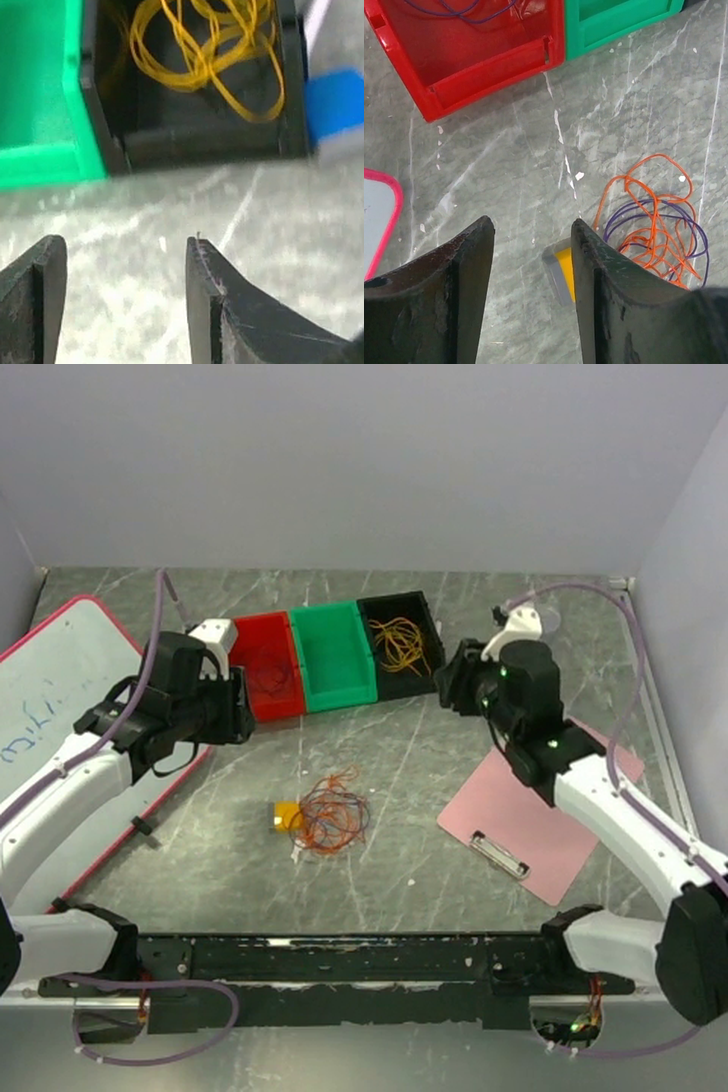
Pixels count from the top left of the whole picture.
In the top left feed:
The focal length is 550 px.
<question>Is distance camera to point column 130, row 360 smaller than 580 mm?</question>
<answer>Yes</answer>
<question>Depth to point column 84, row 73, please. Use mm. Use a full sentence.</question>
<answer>The camera sees point column 84, row 73 at a depth of 307 mm.</answer>
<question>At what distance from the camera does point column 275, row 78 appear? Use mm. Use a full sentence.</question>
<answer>The z-distance from the camera to point column 275, row 78 is 361 mm.</answer>
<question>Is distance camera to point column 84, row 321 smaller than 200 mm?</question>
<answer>No</answer>
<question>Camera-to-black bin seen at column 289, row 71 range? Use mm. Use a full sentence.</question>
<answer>From the look of it, the black bin seen at column 289, row 71 is 290 mm from the camera.</answer>
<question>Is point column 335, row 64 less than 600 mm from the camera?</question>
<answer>Yes</answer>
